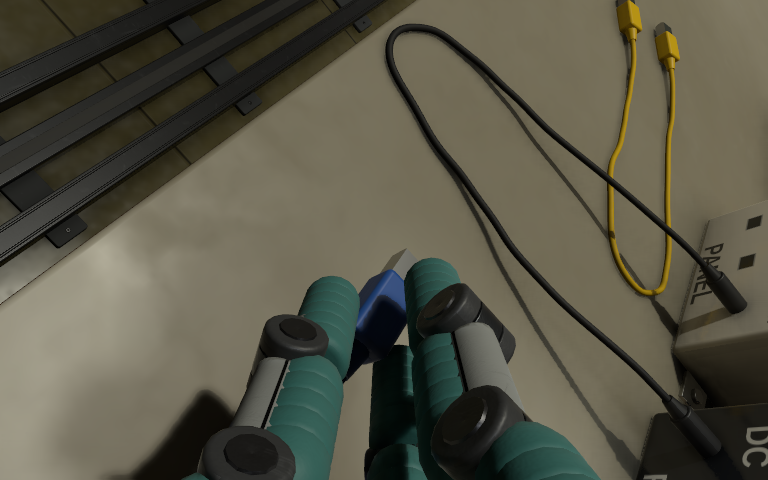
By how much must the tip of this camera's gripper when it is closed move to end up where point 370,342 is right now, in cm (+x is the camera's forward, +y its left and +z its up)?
(0.6, 0.5, -0.3)

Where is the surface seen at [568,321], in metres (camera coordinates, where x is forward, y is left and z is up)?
(0.336, -0.103, -0.045)

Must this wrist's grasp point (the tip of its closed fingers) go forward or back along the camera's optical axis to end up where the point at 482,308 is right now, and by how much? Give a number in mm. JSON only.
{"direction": "back", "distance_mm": 36}

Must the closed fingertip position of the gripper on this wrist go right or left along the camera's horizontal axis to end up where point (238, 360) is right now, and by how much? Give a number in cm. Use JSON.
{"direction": "left", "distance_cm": 5.3}

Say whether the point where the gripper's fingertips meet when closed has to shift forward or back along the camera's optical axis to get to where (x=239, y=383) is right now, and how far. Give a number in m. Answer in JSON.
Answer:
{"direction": "forward", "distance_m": 0.048}

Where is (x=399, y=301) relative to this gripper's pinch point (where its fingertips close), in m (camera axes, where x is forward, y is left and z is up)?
(0.017, -0.004, 0.008)

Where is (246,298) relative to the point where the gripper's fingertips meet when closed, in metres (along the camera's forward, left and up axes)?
(0.059, 0.052, 0.004)

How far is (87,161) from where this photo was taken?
104.5 cm

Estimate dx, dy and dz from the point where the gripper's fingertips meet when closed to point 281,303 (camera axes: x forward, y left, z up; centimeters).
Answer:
(6.8, 4.1, 0.2)

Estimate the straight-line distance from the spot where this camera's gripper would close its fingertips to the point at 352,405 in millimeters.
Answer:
83

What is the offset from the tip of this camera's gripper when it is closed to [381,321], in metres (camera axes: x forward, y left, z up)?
(0.010, 0.002, 0.003)

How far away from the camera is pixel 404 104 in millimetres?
310

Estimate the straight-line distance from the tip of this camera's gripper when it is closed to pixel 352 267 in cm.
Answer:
9.5

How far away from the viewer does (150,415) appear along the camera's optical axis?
0.192 m

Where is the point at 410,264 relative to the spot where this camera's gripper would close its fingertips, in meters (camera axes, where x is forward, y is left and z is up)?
(0.028, -0.007, 0.018)

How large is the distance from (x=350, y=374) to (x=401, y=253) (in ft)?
0.147

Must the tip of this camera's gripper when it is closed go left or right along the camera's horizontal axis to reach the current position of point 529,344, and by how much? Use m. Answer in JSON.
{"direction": "right", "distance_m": 0.074}

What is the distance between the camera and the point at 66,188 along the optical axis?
0.974 metres

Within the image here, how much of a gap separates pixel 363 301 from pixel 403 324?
0.046ft

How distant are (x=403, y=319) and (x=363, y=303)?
14 mm
